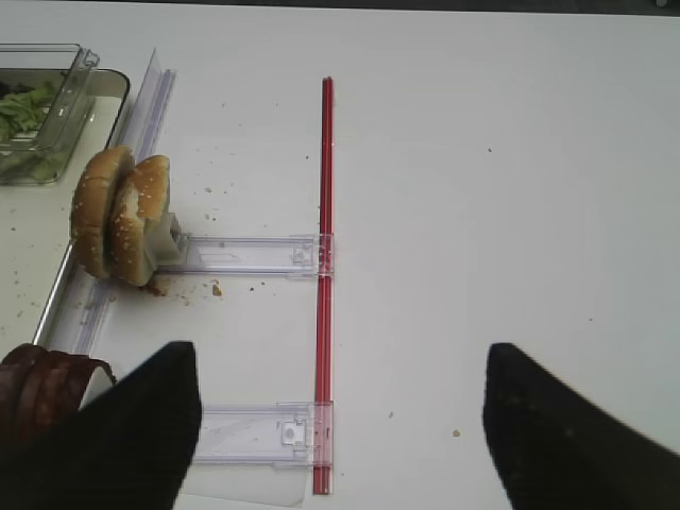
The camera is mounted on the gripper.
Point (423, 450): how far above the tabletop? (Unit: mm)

approx. 0 millimeters

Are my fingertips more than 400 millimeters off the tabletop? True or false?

false

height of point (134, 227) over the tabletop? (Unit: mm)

approx. 77 millimeters

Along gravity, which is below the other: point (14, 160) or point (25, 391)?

point (14, 160)

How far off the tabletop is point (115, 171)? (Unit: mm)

approx. 94 millimeters

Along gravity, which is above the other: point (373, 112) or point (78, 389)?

point (78, 389)

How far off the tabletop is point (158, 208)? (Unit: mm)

approx. 81 millimeters

